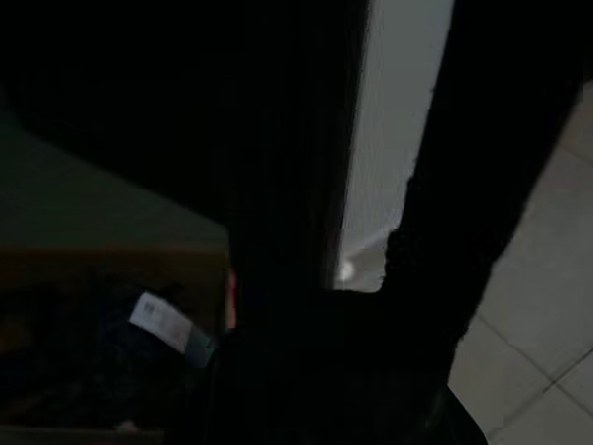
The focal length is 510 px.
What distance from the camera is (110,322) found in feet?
2.147

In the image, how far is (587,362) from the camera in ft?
2.661

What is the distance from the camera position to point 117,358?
2.136 feet

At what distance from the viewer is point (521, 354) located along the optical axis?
0.816 meters

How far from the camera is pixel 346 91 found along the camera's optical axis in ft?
1.971

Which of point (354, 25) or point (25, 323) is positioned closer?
point (354, 25)

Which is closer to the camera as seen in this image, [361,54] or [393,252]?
[393,252]

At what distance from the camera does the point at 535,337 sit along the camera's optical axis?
2.742 ft

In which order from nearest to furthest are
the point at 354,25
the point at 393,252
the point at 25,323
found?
the point at 393,252 → the point at 354,25 → the point at 25,323

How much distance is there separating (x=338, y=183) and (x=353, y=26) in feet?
0.726

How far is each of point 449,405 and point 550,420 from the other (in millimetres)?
804

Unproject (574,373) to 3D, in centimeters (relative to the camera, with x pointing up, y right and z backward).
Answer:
(-23.5, 43.1, -79.8)

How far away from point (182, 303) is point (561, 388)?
598mm

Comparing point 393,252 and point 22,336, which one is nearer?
point 393,252

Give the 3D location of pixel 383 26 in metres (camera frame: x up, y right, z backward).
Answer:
(0.217, 0.095, -0.572)

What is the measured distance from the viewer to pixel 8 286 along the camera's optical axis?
0.772m

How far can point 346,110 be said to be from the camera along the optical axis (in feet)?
2.032

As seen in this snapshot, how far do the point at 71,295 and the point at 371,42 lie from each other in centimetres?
51.4

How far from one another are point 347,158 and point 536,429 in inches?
18.87

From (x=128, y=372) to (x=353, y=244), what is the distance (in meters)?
0.410

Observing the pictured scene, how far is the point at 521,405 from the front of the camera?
760mm

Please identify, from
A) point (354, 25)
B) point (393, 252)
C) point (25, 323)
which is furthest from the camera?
point (25, 323)

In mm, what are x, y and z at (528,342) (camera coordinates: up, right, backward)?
(-195, 375, -829)
